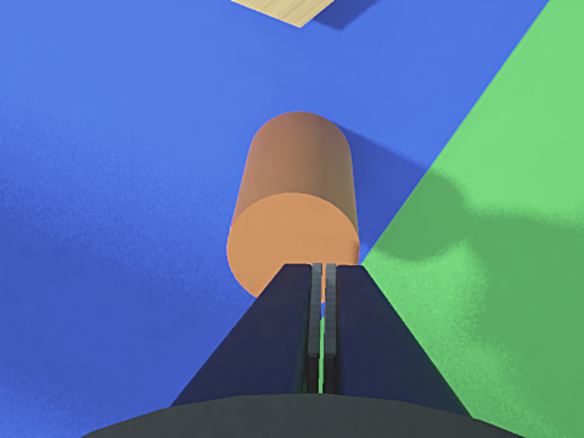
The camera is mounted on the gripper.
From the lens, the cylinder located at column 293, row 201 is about 16.2 cm away.
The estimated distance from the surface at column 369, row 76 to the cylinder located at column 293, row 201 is 6.1 cm.
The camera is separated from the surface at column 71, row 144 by 21.8 cm.
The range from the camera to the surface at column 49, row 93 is 21.1 cm.
